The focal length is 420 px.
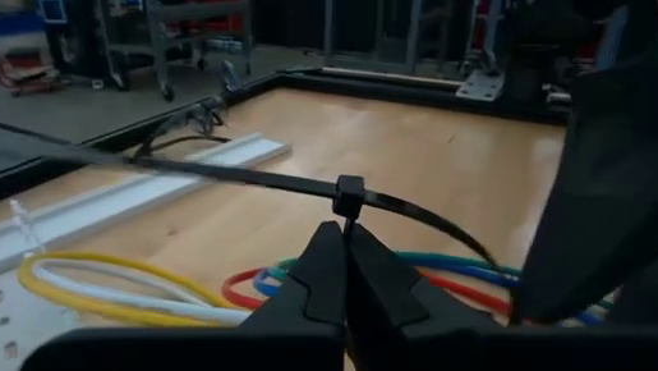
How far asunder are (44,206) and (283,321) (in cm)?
34.7

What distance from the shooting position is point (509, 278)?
258 mm

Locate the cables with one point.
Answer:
(153, 291)

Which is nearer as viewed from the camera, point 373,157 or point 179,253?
point 179,253

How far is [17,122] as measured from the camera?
2665 mm

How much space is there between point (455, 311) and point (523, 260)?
0.790 ft

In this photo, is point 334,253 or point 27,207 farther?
point 27,207

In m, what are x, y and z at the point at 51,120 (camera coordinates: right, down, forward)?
(-1.879, -0.436, 2.682)

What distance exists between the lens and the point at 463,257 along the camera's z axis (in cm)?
27.4

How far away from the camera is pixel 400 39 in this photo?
11.196 ft

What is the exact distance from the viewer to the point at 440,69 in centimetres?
342.3

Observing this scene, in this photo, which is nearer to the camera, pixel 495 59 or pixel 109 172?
pixel 109 172

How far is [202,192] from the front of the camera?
35.2 centimetres

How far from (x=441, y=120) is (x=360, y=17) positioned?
328.6cm

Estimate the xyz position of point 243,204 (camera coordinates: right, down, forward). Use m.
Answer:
(-0.070, 0.015, 0.336)

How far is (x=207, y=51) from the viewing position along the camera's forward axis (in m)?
4.150

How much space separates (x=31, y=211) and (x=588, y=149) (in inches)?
14.55

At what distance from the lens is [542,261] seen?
112 mm

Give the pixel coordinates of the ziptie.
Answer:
(280,179)
